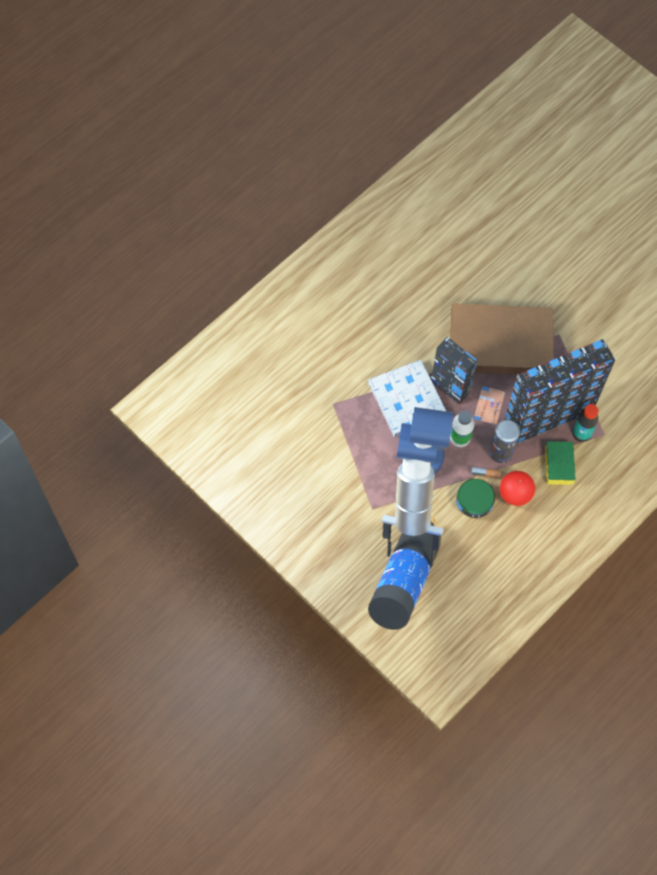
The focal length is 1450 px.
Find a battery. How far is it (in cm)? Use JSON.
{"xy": [486, 472], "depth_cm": 325.8}
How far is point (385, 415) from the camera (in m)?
3.312
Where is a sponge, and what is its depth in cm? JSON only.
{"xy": [559, 462], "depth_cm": 325.3}
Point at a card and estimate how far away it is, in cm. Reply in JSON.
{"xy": [489, 405], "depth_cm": 334.1}
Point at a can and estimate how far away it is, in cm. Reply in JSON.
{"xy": [476, 498], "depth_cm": 321.7}
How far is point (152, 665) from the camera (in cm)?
379.1
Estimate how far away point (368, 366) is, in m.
3.382
